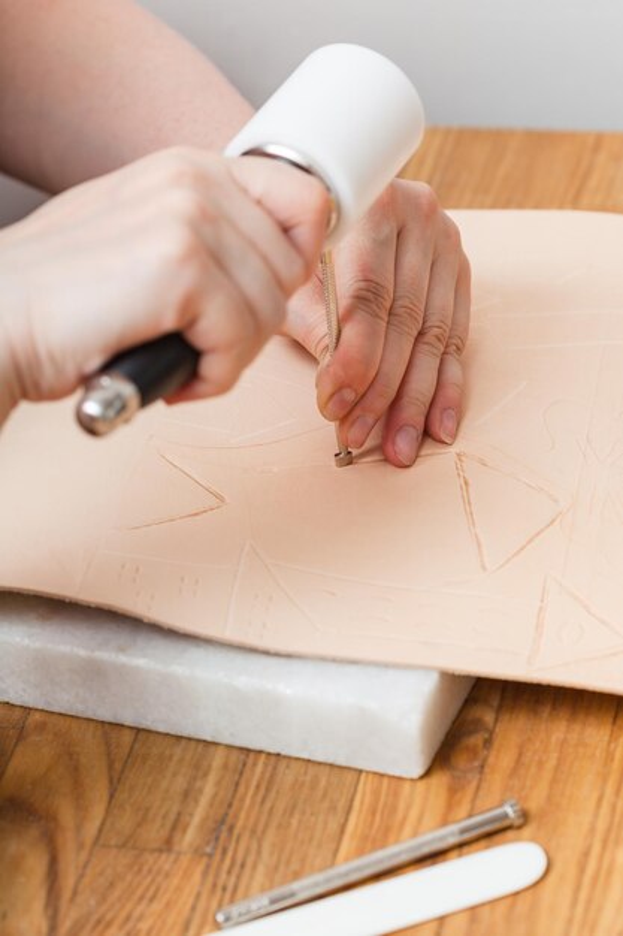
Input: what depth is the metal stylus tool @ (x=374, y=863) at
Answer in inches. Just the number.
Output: 27.1
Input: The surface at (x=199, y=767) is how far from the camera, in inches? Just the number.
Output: 28.9
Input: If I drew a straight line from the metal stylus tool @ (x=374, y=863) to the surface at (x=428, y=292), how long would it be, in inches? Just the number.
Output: 10.3
